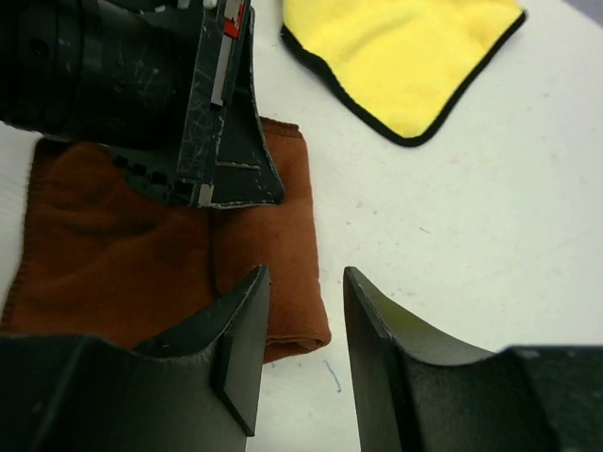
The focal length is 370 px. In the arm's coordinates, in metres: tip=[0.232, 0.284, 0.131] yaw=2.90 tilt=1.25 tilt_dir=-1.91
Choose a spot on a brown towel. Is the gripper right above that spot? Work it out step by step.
Brown towel: pixel (118, 264)
Going straight down, the gripper lands at: (272, 304)
Error right in the picture ≈ -0.089 m
Error up in the picture ≈ 0.023 m
Picture right, in the arm's axes = (cos(yaw), sin(yaw)) = (cos(2.90), sin(2.90)) = (-0.971, 0.239)
Picture up, in the arm's axes = (-sin(yaw), cos(yaw)) = (-0.239, -0.971)
Move = error right × picture right + error up × picture up = -0.089 × (-0.971, 0.239) + 0.023 × (-0.239, -0.971) = (0.081, -0.044) m
Target = tip + move = (0.232, 0.284) + (0.081, -0.044) = (0.313, 0.240) m
Length of the move = √(0.081² + (-0.044)²) = 0.092 m
Lined up (within 0.02 m)? 0.092 ≥ 0.02, so no
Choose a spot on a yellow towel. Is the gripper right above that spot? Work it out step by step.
Yellow towel: pixel (399, 60)
Going straight down, the gripper lands at: (272, 304)
Error right in the picture ≈ 0.126 m
Error up in the picture ≈ 0.251 m
Picture right, in the arm's axes = (cos(yaw), sin(yaw)) = (cos(2.90), sin(2.90)) = (-0.971, 0.239)
Picture up, in the arm's axes = (-sin(yaw), cos(yaw)) = (-0.239, -0.971)
Move = error right × picture right + error up × picture up = 0.126 × (-0.971, 0.239) + 0.251 × (-0.239, -0.971) = (-0.182, -0.214) m
Target = tip + move = (0.232, 0.284) + (-0.182, -0.214) = (0.050, 0.070) m
Length of the move = √((-0.182)² + (-0.214)²) = 0.281 m
Lined up (within 0.02 m)? 0.281 ≥ 0.02, so no
